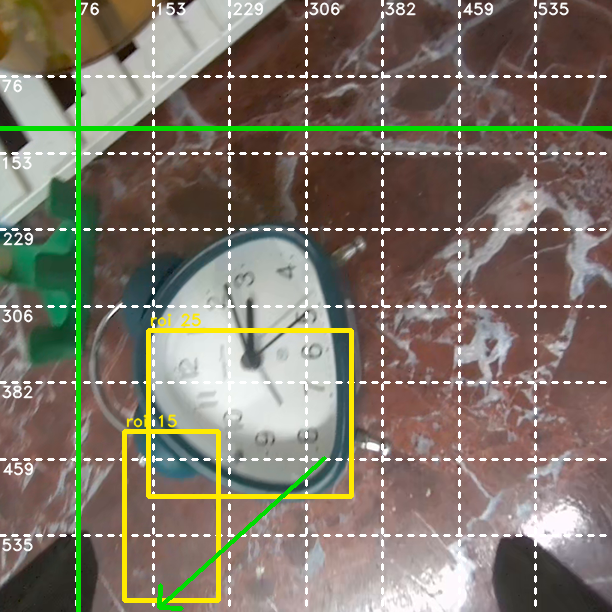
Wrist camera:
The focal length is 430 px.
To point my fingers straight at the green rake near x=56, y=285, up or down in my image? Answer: Up
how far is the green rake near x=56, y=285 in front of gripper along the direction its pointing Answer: 10.5 cm
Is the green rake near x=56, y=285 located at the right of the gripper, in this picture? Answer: No
